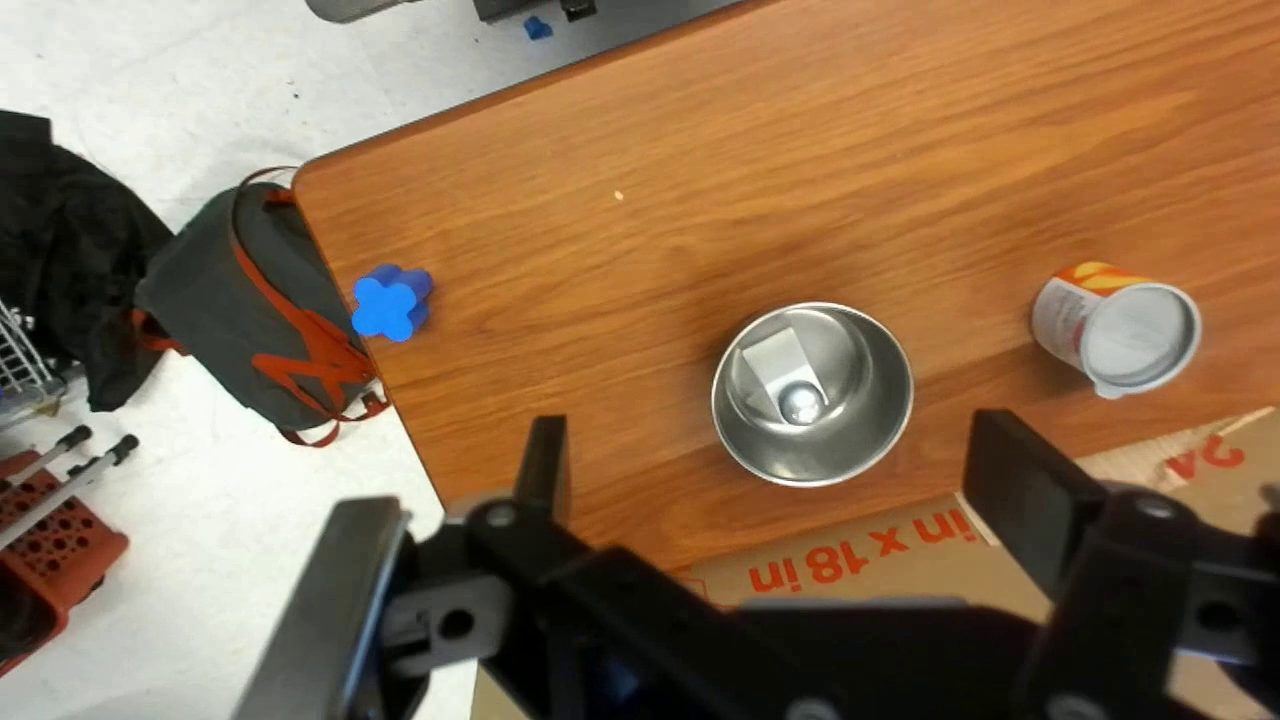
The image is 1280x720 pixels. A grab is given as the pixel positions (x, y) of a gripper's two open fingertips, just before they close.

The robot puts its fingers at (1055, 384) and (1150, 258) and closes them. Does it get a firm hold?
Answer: Yes

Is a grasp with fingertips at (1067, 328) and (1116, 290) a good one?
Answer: No

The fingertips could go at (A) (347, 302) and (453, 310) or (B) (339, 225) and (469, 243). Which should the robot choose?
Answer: A

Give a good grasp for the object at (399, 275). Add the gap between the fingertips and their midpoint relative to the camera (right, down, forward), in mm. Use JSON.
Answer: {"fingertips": [[391, 246], [416, 340]], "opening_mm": 62, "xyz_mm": [-147, -42, 457]}

